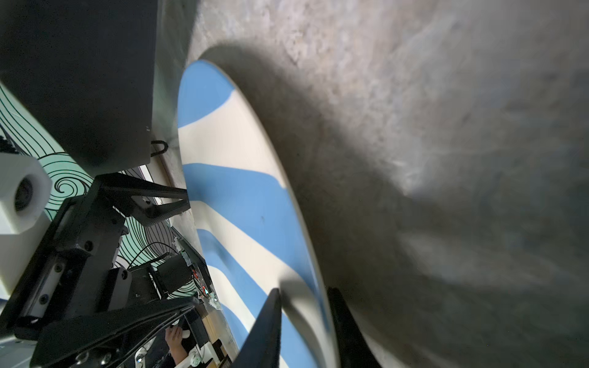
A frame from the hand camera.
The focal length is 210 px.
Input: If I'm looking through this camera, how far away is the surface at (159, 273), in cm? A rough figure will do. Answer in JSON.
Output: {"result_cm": 41}
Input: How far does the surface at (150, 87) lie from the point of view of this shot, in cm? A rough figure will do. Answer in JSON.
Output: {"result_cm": 12}
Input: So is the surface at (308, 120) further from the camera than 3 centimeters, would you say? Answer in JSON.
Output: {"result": true}
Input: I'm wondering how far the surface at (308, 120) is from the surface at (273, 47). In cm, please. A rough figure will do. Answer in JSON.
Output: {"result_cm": 3}
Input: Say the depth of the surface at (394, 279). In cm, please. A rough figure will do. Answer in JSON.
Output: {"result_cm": 7}
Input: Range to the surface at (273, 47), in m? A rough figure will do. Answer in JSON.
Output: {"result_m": 0.07}
